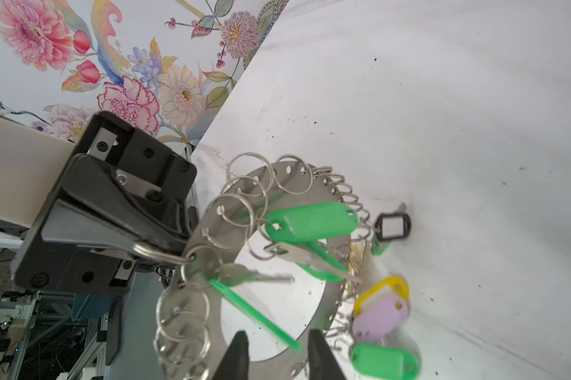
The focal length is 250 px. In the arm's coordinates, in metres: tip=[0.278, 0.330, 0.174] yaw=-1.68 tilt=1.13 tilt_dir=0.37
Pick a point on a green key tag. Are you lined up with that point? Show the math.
Green key tag: pixel (324, 226)
Going straight down, the gripper lands at: (416, 339)
Offset right in the image ≈ 0.006 m (measured parallel to the ground, though from here the point appears left of the landing spot)
Offset up in the image ≈ 0.051 m
Image right, in the arm's axes = (cos(yaw), sin(yaw)) = (cos(-1.68), sin(-1.68)) = (-0.109, -0.994)
Image up, in the arm's axes = (-sin(yaw), cos(yaw)) = (0.994, -0.109)
Move = offset right × image right + offset up × image up = 0.006 × (-0.109, -0.994) + 0.051 × (0.994, -0.109) = (0.050, -0.012) m
Target = tip + move = (0.278, 0.330) + (0.050, -0.012) = (0.328, 0.318) m
Distance to move = √(0.050² + (-0.012)²) = 0.051 m
Lined up (within 0.02 m)? 0.051 ≥ 0.02, so no
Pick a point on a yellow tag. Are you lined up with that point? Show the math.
Yellow tag: pixel (398, 285)
Going straight down, the gripper lands at: (416, 339)
Offset right in the image ≈ -0.001 m
Offset up in the image ≈ 0.037 m
Image right, in the arm's axes = (cos(yaw), sin(yaw)) = (cos(-1.68), sin(-1.68)) = (-0.109, -0.994)
Image up, in the arm's axes = (-sin(yaw), cos(yaw)) = (0.994, -0.109)
Move = offset right × image right + offset up × image up = -0.001 × (-0.109, -0.994) + 0.037 × (0.994, -0.109) = (0.037, -0.003) m
Target = tip + move = (0.278, 0.330) + (0.037, -0.003) = (0.315, 0.327) m
Distance to move = √(0.037² + (-0.003)²) = 0.037 m
Lined up (within 0.02 m)? 0.037 ≥ 0.02, so no
